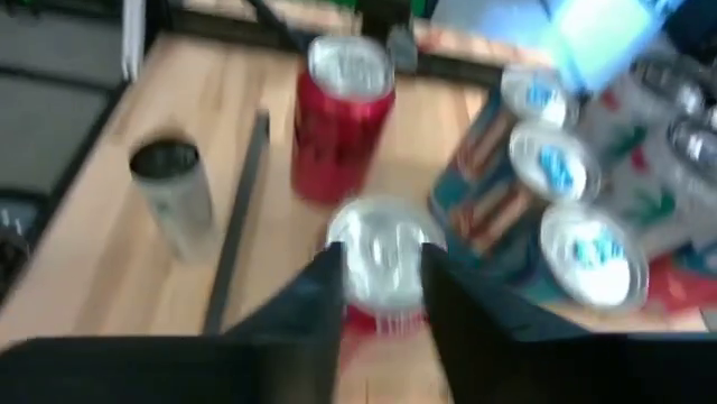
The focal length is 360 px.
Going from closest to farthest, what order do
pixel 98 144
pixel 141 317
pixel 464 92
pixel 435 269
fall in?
pixel 435 269
pixel 141 317
pixel 98 144
pixel 464 92

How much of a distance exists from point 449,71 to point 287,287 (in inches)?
27.07

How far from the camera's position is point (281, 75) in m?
0.61

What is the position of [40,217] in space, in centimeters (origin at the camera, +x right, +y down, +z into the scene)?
(-35.9, 2.1, 40.8)

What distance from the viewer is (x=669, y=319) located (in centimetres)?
30.7

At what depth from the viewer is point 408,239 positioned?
17.2cm

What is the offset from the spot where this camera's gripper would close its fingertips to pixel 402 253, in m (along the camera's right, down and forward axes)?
(0.011, 0.006, 0.058)

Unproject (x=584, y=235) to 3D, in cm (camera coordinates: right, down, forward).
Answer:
(10.8, 1.7, 17.0)

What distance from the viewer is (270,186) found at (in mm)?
311

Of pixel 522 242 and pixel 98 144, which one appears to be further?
pixel 98 144

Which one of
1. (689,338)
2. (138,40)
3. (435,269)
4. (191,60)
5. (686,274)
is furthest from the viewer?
(191,60)

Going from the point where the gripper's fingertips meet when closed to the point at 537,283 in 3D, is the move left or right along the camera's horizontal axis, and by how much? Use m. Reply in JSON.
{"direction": "right", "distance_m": 0.072}

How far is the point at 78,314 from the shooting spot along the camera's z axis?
361mm

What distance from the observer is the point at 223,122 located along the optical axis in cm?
53.2

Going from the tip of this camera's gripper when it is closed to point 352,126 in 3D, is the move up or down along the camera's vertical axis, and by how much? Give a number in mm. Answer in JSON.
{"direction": "up", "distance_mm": 63}

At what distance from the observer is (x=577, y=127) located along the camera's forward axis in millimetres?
252

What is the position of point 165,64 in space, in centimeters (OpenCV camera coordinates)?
(-30.6, -21.6, 57.7)

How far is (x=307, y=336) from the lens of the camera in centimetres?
5.7

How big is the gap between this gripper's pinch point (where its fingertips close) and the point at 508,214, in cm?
11.7

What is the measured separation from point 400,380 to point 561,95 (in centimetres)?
21.7

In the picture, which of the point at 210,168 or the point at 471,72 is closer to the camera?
the point at 210,168

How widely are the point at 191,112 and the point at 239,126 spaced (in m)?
0.07

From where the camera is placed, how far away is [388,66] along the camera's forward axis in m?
0.23

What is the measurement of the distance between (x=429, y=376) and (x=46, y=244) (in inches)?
16.60

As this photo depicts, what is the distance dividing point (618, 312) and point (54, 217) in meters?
0.53

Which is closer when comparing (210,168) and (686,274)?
(686,274)

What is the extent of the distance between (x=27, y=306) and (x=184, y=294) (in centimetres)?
14.5
